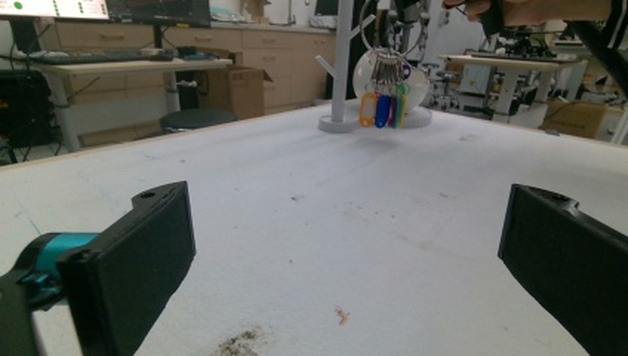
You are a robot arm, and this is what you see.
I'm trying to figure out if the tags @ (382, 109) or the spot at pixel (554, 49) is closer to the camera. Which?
the tags @ (382, 109)
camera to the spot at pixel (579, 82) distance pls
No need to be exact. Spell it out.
three hundred eighteen centimetres
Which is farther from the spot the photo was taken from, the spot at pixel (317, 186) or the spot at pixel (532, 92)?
the spot at pixel (532, 92)
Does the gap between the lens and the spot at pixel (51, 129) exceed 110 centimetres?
yes
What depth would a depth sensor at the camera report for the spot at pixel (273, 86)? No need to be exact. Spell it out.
three hundred three centimetres
